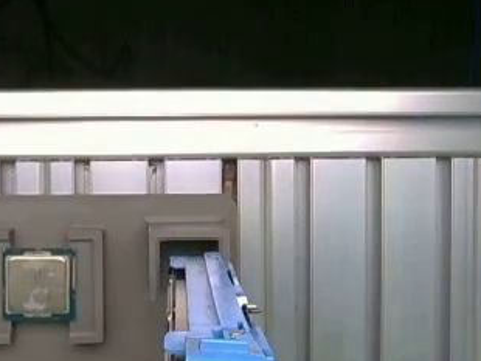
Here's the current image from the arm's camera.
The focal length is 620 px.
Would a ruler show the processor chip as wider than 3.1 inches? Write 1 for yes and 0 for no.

0

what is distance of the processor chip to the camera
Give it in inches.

12.2 inches

